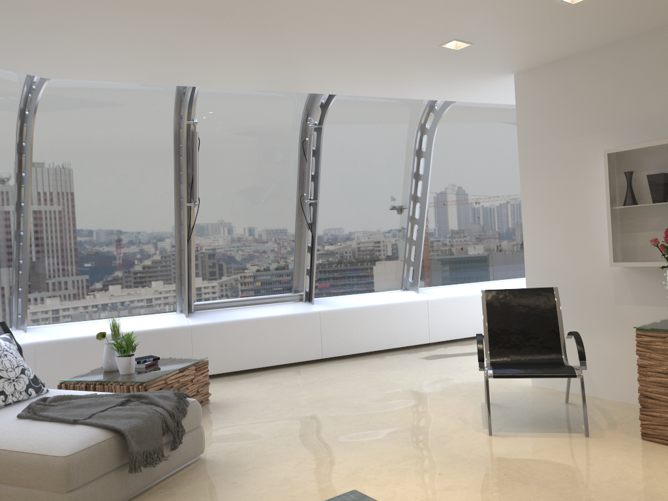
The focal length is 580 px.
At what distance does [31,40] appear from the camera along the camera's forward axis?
12.7ft

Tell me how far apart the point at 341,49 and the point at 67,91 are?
290cm

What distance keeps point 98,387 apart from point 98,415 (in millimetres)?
1354

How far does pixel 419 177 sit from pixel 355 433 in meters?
4.14

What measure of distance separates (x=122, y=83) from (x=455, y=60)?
3.22 m

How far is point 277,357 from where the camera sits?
22.2 ft

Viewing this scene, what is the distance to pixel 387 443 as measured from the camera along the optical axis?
407 cm

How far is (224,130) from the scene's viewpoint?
21.3 feet

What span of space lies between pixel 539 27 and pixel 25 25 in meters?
3.47

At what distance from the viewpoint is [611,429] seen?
4.08m

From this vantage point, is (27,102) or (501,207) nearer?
(27,102)

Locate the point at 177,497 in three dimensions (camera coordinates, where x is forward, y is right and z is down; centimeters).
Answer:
(337, -92, 144)

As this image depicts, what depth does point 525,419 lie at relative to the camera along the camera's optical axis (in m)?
4.41

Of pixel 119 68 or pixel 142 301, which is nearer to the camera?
pixel 119 68

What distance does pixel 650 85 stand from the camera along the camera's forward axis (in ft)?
14.5

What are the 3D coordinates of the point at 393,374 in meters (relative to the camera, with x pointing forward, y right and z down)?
(6.17, 0.64, 1.32)

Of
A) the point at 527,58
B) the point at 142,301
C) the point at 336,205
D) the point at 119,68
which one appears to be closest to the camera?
the point at 119,68

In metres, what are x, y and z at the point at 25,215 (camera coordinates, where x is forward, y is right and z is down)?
(5.70, -3.04, -0.34)

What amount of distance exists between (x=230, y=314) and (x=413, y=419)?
114 inches

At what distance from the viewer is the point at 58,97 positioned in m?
5.63

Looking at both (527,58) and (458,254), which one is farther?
(458,254)

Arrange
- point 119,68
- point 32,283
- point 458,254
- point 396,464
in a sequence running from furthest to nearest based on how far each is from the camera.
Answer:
point 458,254 → point 32,283 → point 119,68 → point 396,464

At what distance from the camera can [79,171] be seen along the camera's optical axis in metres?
5.99
